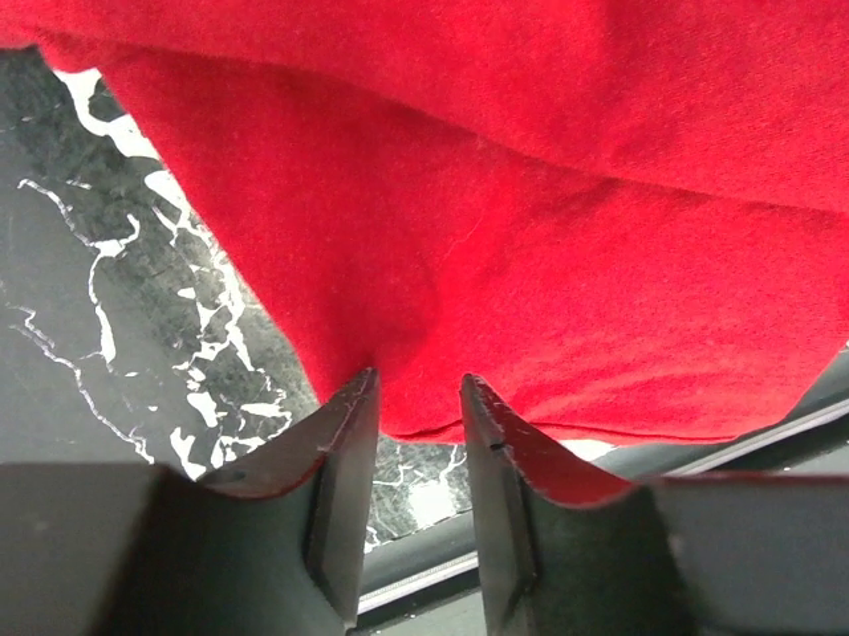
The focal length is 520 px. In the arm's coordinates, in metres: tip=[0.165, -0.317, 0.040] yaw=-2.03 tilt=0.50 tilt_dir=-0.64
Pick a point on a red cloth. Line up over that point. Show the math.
Red cloth: pixel (579, 202)
Spot straight below the gripper: (415, 365)
Offset right in the image ~ 0.047 m
Offset up in the image ~ 0.051 m
Image right, in the arm's axes = (cos(yaw), sin(yaw)) = (cos(-2.03), sin(-2.03)) = (-0.443, -0.896)
Image up, in the arm's axes = (-sin(yaw), cos(yaw)) = (0.896, -0.443)
Move = offset right * image right + offset up * image up = 0.047 * (-0.443, -0.896) + 0.051 * (0.896, -0.443) = (0.025, -0.065) m
New position = tip + move = (0.165, -0.317) + (0.025, -0.065) = (0.190, -0.382) m
Length of the move = sqrt(0.025**2 + (-0.065)**2) = 0.070 m
Lined up to begin with (within 0.02 m)? 0.070 >= 0.02, so no
